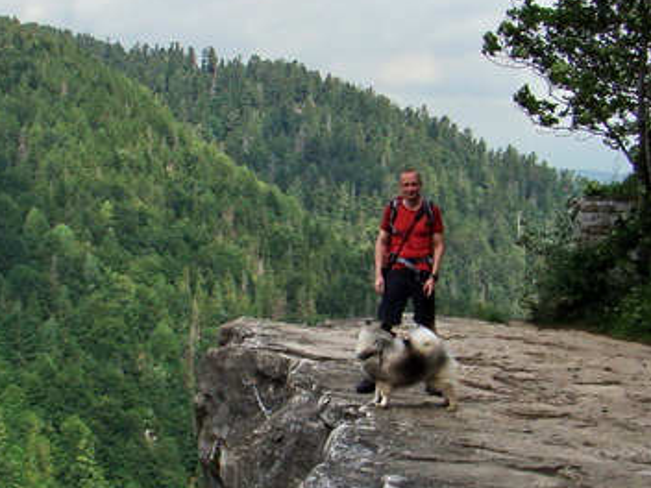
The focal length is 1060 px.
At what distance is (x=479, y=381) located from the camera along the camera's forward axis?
10.3 meters

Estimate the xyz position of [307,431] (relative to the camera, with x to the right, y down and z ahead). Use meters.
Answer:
(-0.15, 1.58, 8.85)

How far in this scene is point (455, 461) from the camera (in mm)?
7202

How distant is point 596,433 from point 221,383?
548cm

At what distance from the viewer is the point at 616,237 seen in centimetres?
1756

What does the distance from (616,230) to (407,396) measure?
30.7 feet

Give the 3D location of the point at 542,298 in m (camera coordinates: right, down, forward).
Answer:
(3.73, 0.95, 18.23)

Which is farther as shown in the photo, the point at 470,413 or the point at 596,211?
the point at 596,211

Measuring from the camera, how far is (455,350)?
40.7ft

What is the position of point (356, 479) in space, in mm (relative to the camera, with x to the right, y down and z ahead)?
(194, 1503, 6693)

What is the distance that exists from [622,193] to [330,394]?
11.5 metres

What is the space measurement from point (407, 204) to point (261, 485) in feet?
9.31

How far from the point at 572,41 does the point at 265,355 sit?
8184 mm

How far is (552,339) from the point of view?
47.8 feet

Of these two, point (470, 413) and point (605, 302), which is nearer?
point (470, 413)

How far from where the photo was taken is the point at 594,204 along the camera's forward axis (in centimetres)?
1905

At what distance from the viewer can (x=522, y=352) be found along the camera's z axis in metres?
12.7

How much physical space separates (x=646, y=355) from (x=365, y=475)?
7.49 metres

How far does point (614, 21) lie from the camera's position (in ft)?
54.6

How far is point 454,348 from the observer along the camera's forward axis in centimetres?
1253
